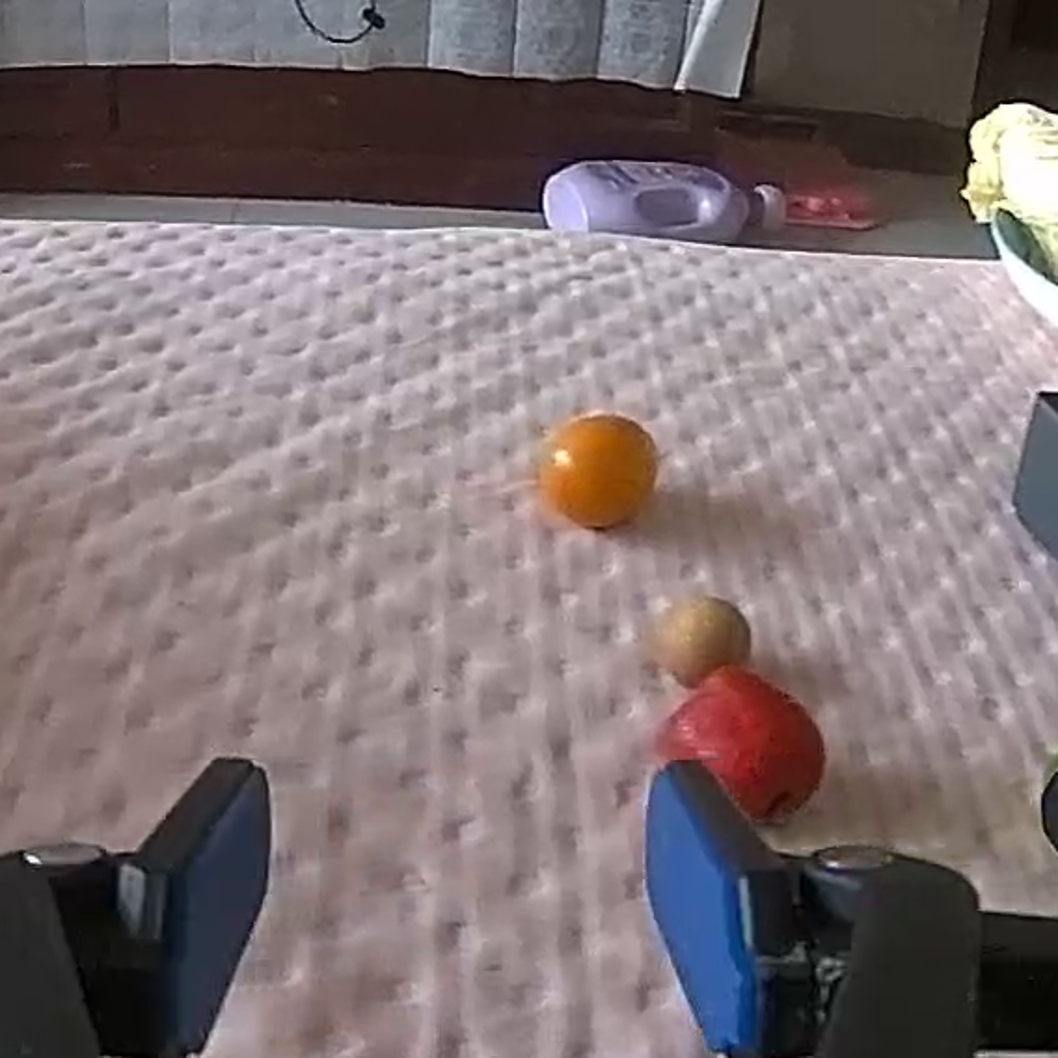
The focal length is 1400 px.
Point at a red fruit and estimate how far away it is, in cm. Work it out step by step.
Position in the image: (747, 732)
Edge pixels: (683, 700), (816, 787)
Apparent size = √((816 - 683)² + (787 - 700)²) = 159 px
True size ≈ 3.7 cm
Depth = focal length × true size / apparent size = 1400 × 3.7 / 159 = 32.6 cm
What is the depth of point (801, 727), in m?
0.307
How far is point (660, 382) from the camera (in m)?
0.496
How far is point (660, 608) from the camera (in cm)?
38.1
